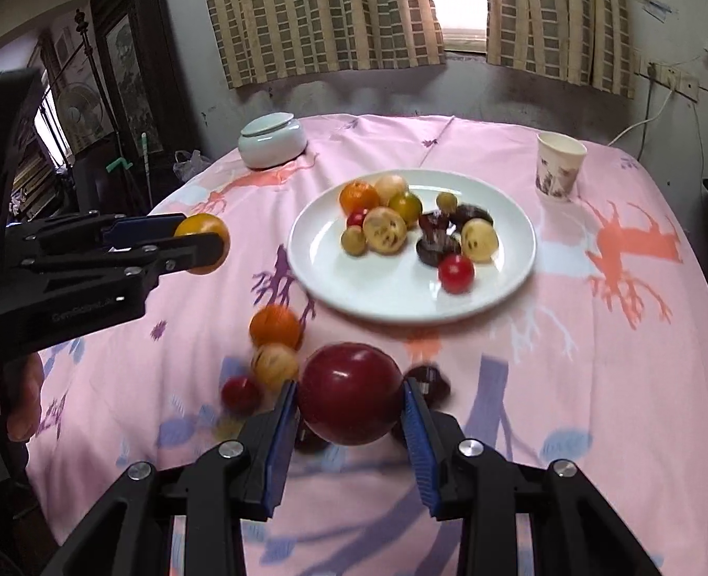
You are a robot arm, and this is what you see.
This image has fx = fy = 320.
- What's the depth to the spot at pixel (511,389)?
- 0.214 m
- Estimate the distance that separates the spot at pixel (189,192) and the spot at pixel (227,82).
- 0.958 m
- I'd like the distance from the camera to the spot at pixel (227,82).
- 1.138 m
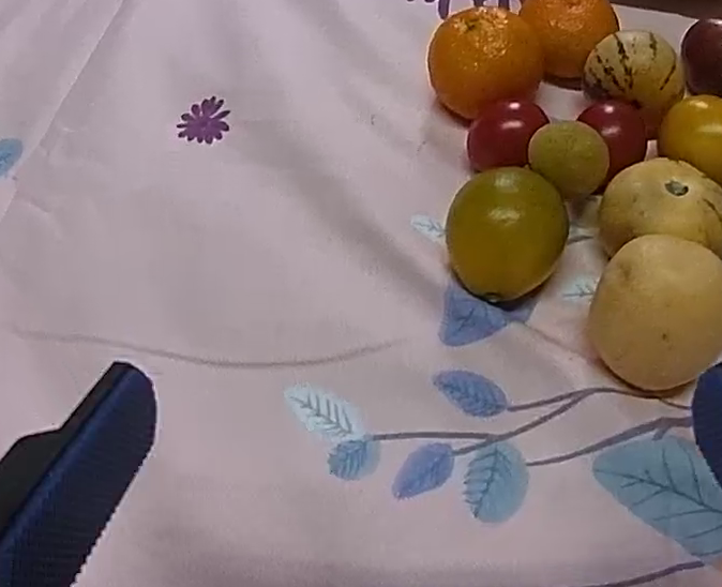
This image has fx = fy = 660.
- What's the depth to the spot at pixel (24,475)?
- 0.082 m
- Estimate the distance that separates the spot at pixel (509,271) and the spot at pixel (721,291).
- 0.063 m
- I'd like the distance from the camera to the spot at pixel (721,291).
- 0.166 m
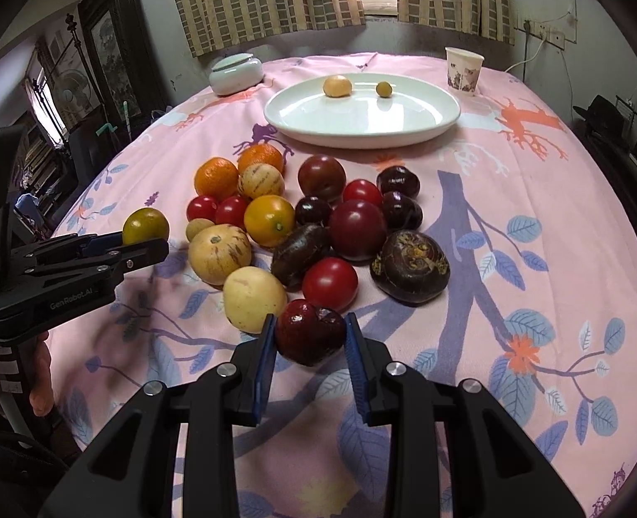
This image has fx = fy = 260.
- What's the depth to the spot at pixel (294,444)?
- 0.107 m
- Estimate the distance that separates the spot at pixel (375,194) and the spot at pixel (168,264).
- 0.181 m
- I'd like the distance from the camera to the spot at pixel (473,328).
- 0.130 m
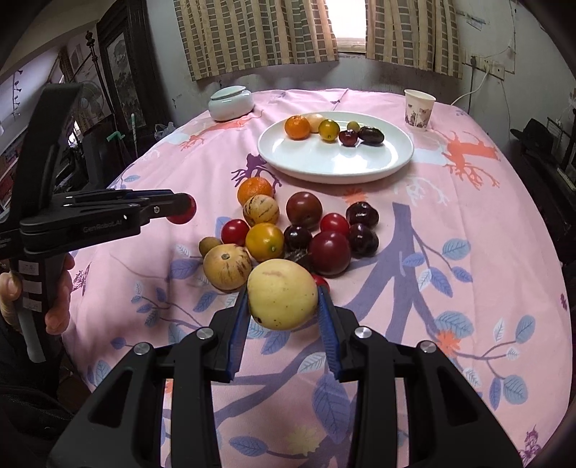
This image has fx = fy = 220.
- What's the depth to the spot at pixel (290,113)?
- 0.511 m
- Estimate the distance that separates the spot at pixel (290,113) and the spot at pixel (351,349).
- 0.566 m
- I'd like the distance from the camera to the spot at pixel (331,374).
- 0.142 m
